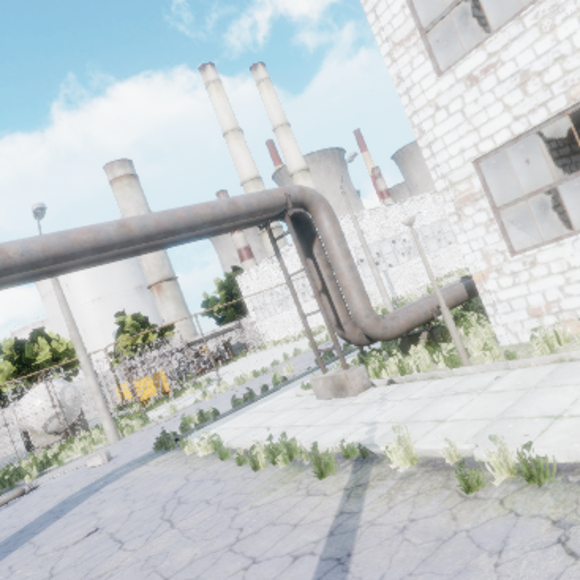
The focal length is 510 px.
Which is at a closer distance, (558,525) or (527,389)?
(558,525)

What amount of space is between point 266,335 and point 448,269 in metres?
19.8

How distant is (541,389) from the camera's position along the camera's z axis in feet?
23.1

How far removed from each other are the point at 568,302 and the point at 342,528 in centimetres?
624

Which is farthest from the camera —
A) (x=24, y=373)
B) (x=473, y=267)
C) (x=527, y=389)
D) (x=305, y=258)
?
(x=24, y=373)

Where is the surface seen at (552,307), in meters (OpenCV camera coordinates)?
(5.18, 0.33, 9.30)

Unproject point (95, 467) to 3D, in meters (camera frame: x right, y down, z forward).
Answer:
(-6.32, 5.89, 18.58)

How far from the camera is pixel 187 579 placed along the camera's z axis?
624cm

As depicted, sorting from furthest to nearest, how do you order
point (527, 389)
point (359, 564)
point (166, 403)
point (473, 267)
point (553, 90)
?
1. point (166, 403)
2. point (473, 267)
3. point (553, 90)
4. point (527, 389)
5. point (359, 564)

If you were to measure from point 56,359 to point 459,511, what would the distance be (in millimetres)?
53039

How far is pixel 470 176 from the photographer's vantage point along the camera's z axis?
9959 millimetres

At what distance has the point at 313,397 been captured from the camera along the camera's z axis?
1416 centimetres

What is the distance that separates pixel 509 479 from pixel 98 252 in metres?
8.29

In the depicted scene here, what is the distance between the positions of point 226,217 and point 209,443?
5.44m

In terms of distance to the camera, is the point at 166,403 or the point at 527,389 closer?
the point at 527,389

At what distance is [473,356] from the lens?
10.8 m

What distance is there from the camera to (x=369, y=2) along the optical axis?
35.4 ft

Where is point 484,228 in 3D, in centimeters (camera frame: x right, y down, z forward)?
(411, -131, 1005)

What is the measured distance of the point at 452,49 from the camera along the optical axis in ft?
38.7

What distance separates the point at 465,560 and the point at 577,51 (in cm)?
777

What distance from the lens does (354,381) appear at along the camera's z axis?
12.0 meters

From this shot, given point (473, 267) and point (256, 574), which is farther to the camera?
point (473, 267)

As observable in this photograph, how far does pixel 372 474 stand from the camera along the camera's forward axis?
22.2 feet
